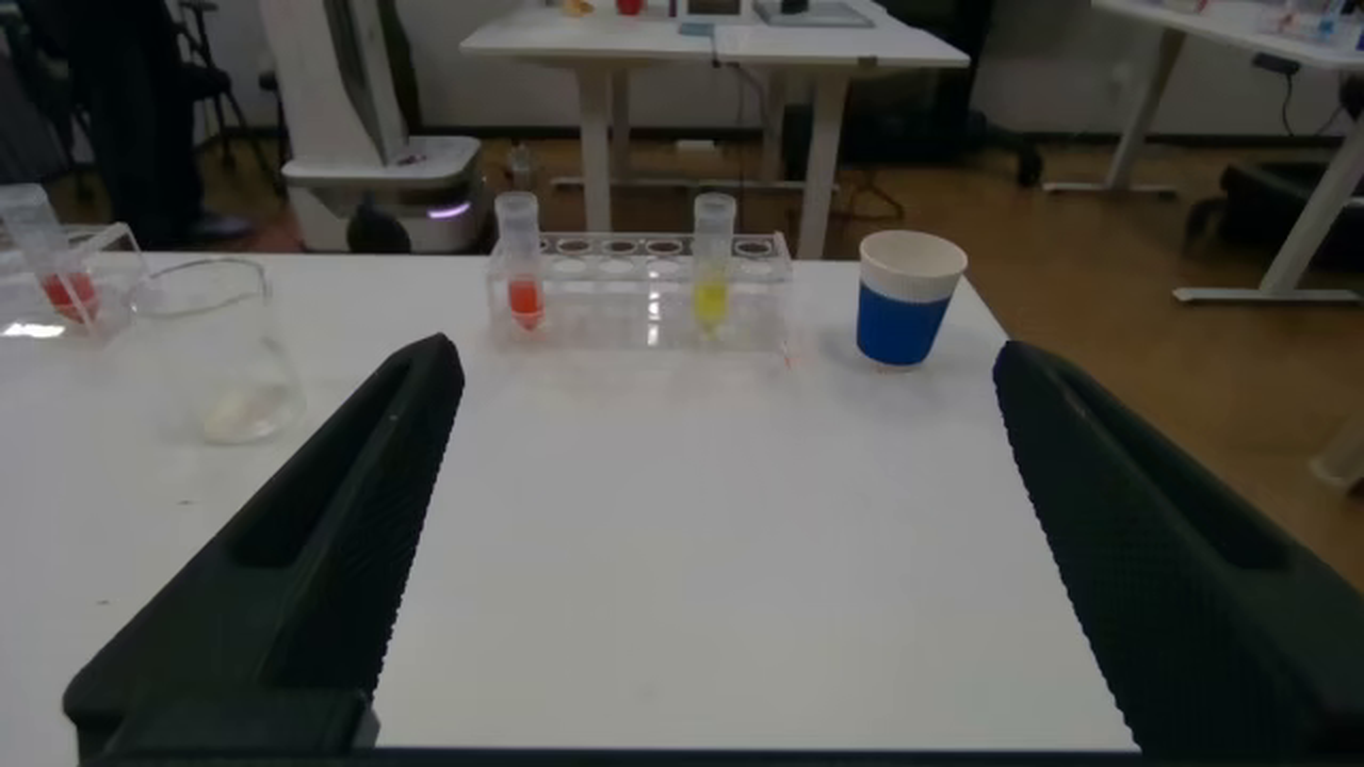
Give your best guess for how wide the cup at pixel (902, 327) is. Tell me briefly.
Just about 0.064 metres.
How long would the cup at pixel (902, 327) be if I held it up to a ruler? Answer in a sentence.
It comes to about 0.108 metres.
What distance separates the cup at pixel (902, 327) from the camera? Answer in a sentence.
The depth is 0.529 metres.
